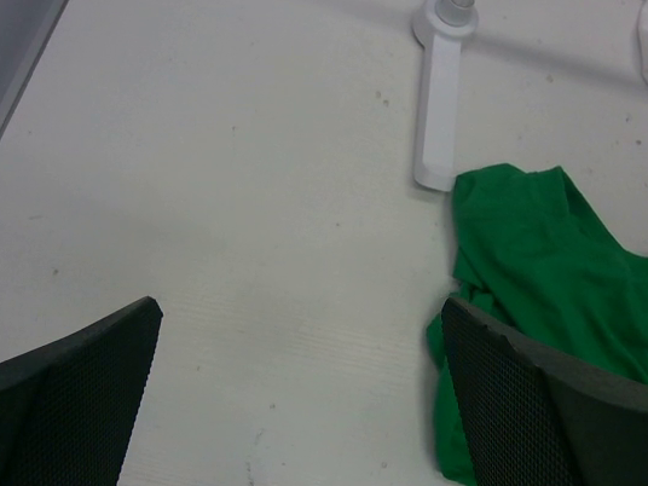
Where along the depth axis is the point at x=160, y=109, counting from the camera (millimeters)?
408 mm.
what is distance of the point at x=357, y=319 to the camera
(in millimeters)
375 mm.
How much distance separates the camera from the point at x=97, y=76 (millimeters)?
409 mm.
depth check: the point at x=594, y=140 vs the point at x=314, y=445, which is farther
The point at x=594, y=140.
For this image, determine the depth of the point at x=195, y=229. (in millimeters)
379 mm.
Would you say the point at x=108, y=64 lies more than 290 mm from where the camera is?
Yes.
